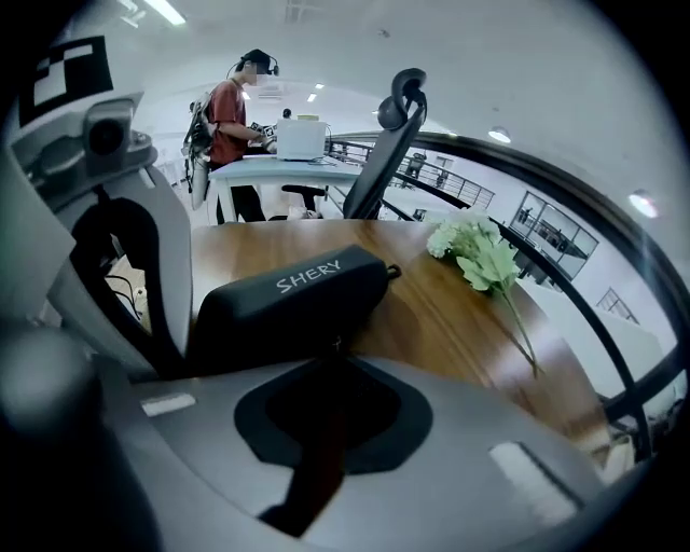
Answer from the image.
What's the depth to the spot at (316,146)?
0.837m.

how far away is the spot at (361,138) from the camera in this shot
1.002m.

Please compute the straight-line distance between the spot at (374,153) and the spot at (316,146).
0.491m.

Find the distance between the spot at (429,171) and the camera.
3.624m.

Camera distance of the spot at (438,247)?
0.243m.

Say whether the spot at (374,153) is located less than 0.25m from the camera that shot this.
No.

